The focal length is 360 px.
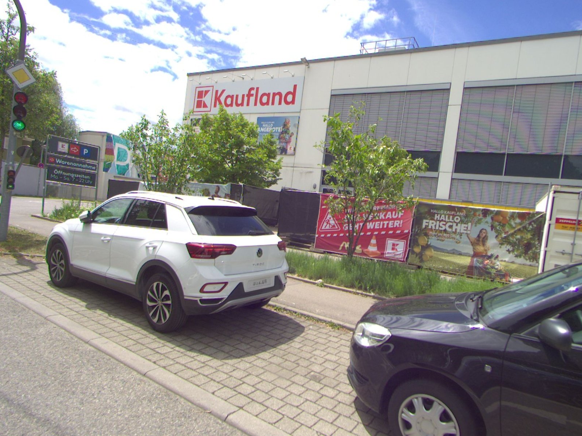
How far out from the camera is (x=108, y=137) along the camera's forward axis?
2229 inches

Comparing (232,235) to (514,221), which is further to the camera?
(514,221)

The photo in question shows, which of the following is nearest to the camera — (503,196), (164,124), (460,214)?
(460,214)

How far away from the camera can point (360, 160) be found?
7.03m

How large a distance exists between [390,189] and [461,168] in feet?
42.3

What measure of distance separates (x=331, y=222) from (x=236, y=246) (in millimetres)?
9255

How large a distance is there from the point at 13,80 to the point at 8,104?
187 centimetres

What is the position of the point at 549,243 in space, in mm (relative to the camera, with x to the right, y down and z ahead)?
(6862, 645, 9207)

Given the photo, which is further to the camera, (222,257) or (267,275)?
(267,275)

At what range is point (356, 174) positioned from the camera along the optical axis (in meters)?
7.11

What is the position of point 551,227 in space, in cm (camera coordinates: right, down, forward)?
(690, 26, 919)

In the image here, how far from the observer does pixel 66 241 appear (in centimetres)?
548

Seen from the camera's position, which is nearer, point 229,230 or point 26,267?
point 229,230

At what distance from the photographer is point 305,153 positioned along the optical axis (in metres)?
24.0

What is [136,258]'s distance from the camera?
448cm

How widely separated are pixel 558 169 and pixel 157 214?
19063 millimetres

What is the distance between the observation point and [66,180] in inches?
650

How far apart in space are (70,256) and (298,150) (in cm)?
1995

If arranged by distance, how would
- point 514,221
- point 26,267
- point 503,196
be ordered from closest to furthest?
1. point 26,267
2. point 514,221
3. point 503,196

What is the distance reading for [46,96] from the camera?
10.1m

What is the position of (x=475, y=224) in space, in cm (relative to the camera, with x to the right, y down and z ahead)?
(544, 18, 1035)

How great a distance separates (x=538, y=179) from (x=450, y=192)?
4.04m

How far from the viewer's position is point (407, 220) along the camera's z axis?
37.8 feet
